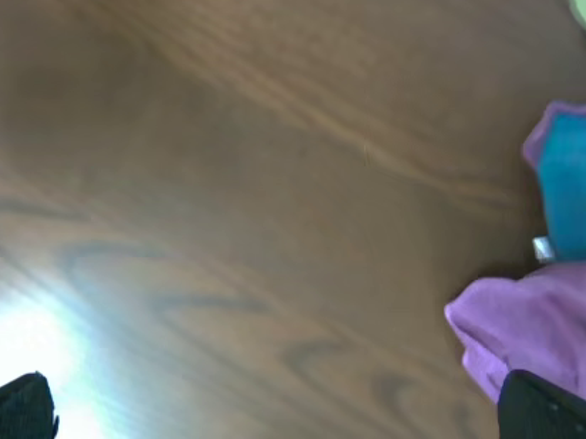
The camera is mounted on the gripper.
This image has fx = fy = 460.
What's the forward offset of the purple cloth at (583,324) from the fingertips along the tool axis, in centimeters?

27.4 cm forward.

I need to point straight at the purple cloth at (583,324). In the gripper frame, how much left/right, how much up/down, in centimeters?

28.3 cm to the right; 17.1 cm down.

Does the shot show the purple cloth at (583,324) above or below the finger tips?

Above.

